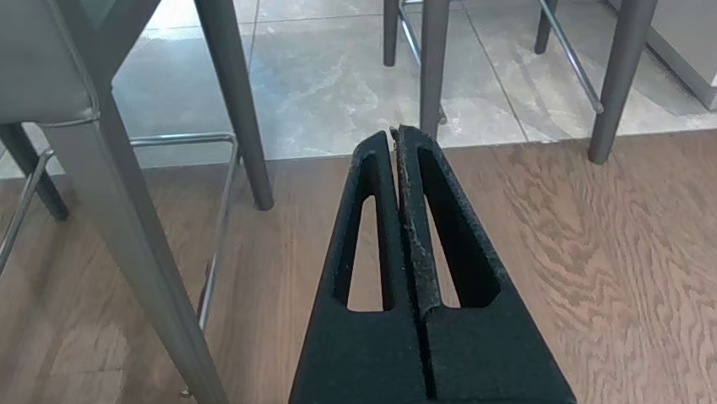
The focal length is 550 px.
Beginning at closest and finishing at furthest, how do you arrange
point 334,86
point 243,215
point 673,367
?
point 673,367 → point 243,215 → point 334,86

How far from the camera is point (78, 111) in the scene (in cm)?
35.2

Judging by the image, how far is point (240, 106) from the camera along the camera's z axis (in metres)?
0.840

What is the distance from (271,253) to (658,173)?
0.772 metres

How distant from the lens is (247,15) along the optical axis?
1587mm

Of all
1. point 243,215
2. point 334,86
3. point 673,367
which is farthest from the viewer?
point 334,86

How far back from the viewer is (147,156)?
1.158m

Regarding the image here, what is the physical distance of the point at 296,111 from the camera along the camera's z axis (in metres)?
1.258

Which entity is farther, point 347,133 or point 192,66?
point 192,66

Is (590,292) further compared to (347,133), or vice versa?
(347,133)

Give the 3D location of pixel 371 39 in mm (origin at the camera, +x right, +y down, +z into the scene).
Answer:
(35, -449, 1472)

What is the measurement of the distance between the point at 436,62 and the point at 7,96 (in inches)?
27.69

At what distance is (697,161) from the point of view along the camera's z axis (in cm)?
109.9

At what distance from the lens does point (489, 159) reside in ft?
3.689

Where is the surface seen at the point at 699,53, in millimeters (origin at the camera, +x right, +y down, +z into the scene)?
(719, -313, 1124)

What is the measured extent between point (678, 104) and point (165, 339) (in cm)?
119.4

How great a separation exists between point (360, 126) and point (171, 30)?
0.711 m

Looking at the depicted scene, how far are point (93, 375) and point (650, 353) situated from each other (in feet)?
2.734

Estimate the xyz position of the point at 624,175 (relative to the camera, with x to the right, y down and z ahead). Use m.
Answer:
(0.529, -0.054, 1.079)

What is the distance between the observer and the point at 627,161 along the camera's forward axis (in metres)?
1.106

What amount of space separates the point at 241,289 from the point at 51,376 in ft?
1.001

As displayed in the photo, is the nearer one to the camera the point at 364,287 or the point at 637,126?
the point at 364,287

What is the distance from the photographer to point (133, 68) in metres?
1.400
